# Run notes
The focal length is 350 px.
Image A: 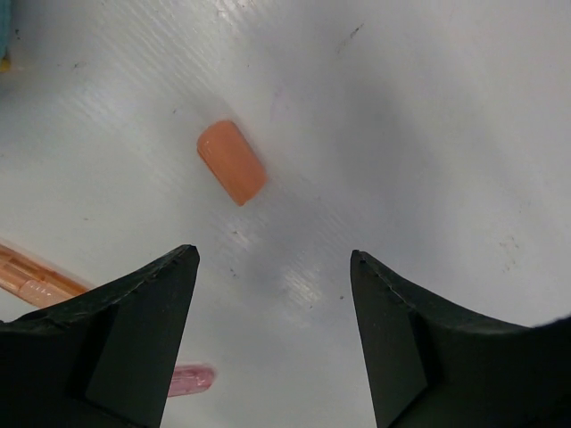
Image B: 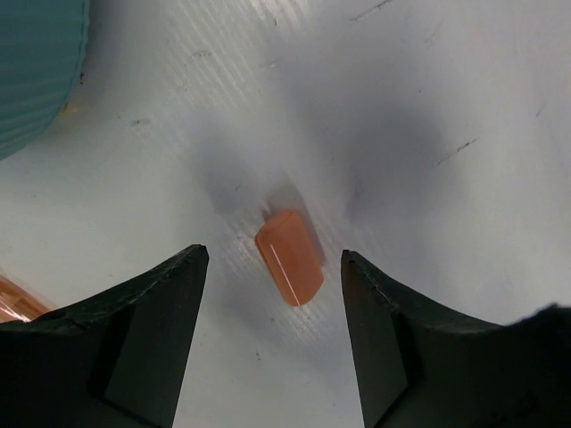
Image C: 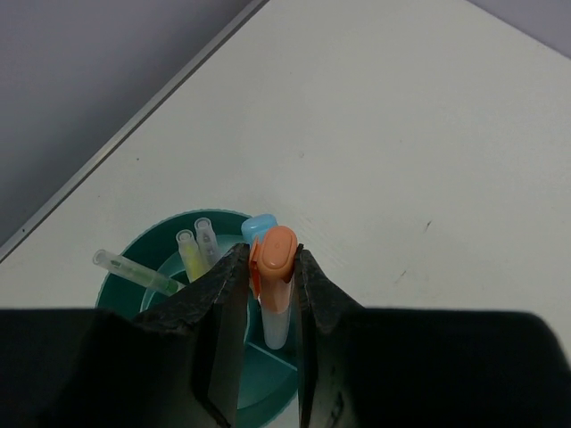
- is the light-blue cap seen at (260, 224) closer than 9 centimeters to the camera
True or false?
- False
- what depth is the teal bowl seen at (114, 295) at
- 24.4 centimeters
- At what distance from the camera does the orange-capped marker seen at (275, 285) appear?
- 14.3 centimeters
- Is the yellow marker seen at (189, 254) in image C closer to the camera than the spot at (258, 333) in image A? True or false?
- True
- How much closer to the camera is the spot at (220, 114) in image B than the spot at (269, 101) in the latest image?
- 23.7 centimeters
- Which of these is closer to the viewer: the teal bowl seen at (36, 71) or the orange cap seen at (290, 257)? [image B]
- The teal bowl
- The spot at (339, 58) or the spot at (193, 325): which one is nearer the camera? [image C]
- The spot at (193, 325)
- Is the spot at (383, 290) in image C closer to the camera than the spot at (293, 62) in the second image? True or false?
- False
